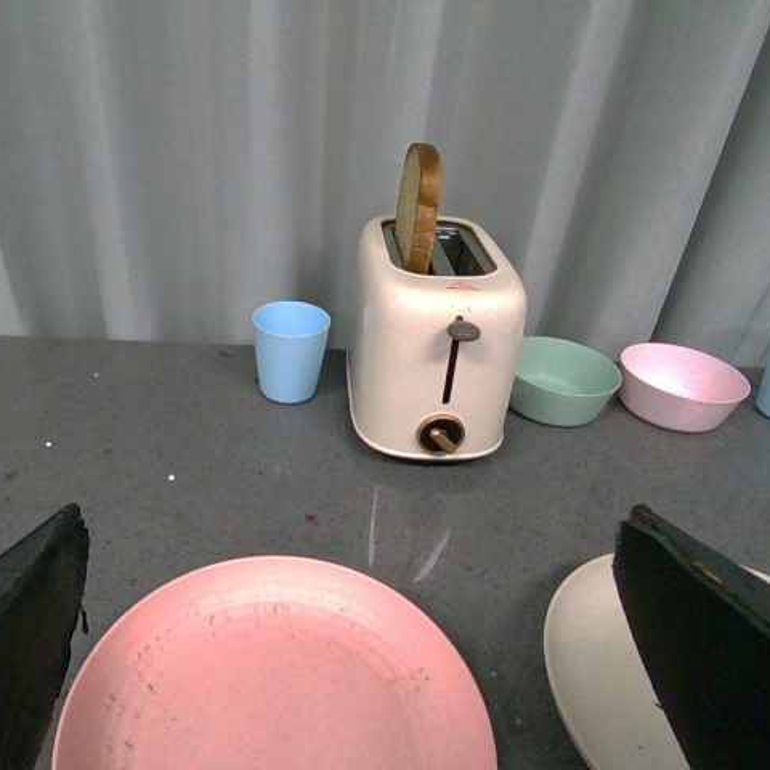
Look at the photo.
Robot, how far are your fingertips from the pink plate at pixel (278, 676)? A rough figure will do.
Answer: 32 centimetres
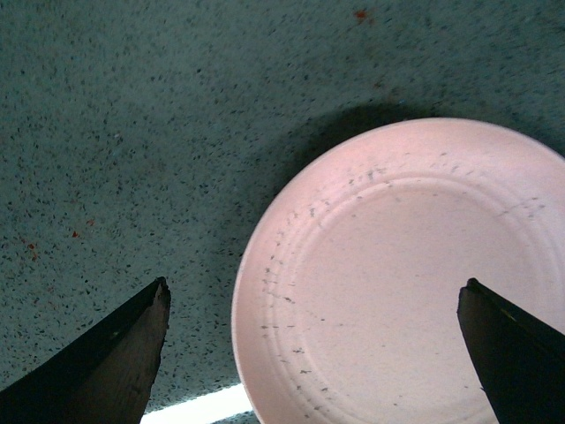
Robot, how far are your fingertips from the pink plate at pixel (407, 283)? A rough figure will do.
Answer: 14 centimetres
